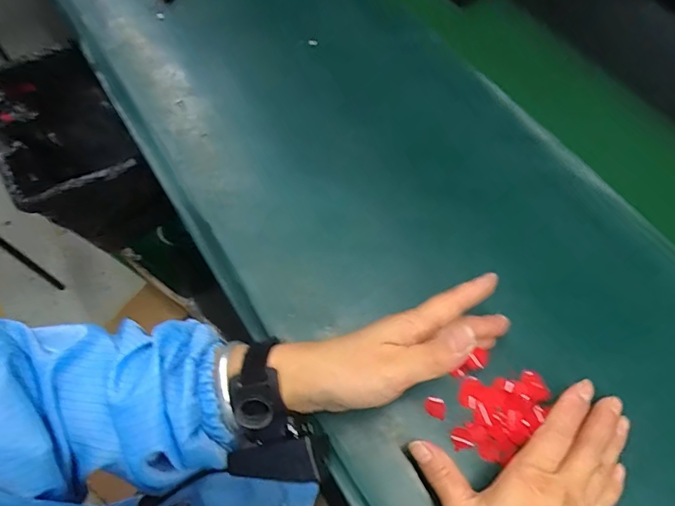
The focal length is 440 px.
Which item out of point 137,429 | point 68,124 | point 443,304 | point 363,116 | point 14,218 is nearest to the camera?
point 137,429

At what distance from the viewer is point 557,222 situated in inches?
16.17

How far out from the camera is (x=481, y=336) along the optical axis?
343 millimetres

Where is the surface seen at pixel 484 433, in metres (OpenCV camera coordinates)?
(0.114, 0.139, 0.342)

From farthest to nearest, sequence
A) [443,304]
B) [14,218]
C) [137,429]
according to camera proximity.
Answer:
[14,218] > [443,304] > [137,429]

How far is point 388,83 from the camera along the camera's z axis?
52.6cm

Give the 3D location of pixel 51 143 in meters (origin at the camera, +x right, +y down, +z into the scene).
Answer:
(-0.542, -0.209, 0.840)

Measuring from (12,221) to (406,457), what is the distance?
154.6 centimetres

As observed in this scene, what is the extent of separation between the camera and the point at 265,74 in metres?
0.52

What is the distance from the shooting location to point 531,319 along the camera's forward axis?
0.39 meters

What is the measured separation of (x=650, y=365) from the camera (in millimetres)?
360

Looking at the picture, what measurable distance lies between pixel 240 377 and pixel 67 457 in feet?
0.39

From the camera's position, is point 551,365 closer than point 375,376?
No

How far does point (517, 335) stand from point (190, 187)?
1.127ft

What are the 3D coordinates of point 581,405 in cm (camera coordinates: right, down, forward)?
(17.2, 10.7, 31.2)

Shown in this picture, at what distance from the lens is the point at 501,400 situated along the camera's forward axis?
352 millimetres

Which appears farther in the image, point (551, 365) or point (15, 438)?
point (551, 365)

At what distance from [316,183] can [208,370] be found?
23.0cm

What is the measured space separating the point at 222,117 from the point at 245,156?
57 mm

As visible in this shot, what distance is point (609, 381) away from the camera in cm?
36.1

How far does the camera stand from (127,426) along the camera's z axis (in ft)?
0.89

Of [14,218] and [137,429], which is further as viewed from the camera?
[14,218]

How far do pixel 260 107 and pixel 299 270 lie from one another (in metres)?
0.21
